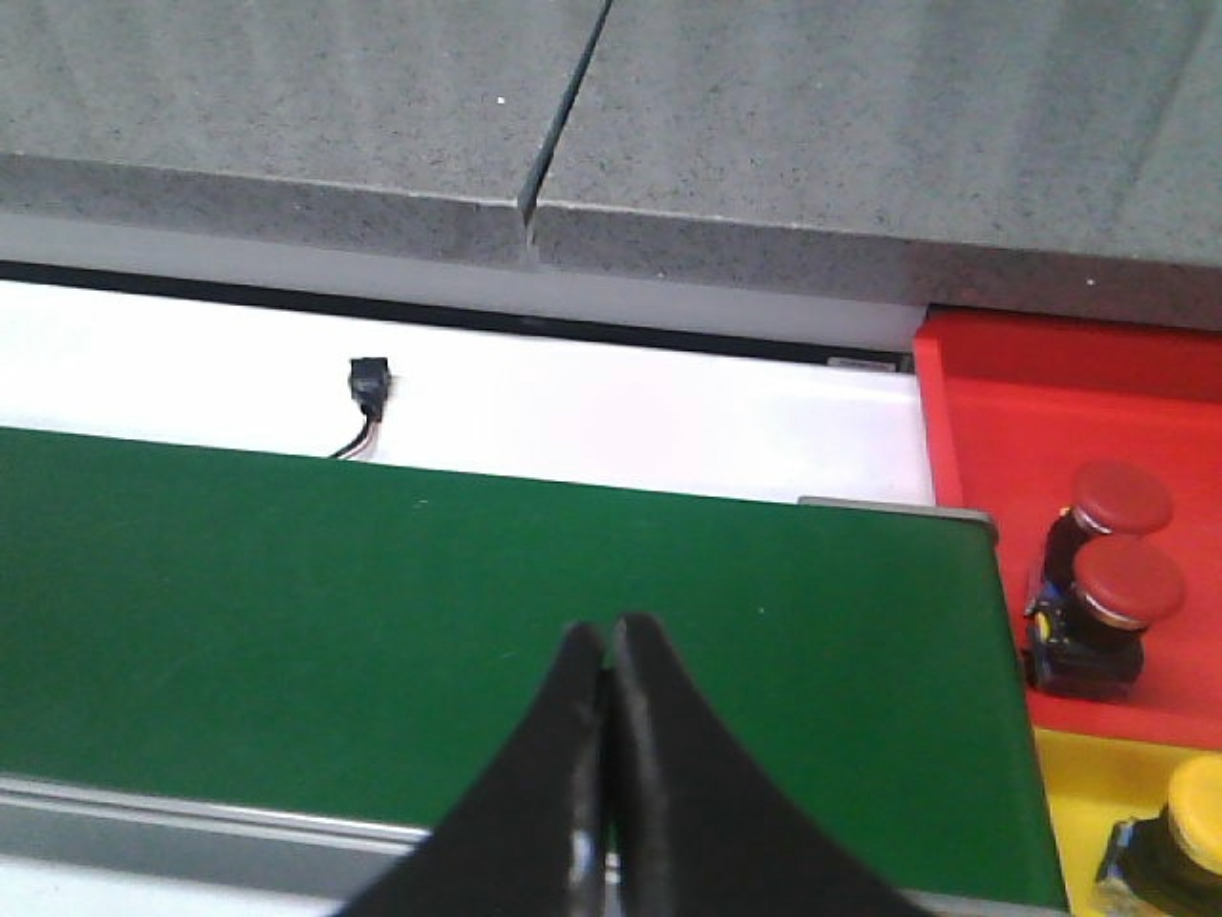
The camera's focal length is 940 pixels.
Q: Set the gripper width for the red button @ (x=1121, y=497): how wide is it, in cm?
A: 3.6 cm.
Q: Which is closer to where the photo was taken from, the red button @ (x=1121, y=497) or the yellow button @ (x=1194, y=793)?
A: The yellow button.
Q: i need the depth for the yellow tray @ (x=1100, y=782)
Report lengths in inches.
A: 14.3 in.
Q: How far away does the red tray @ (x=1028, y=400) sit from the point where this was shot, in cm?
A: 52.7 cm.
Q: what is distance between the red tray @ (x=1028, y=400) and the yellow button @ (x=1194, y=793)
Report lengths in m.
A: 0.272 m.
